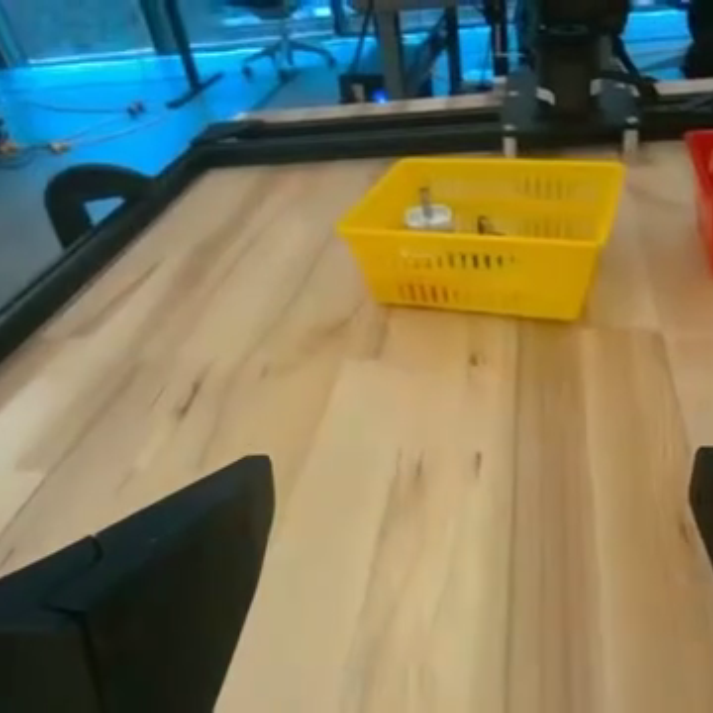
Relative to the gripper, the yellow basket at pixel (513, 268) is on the right.
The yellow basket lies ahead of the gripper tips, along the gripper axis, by 254 millimeters.
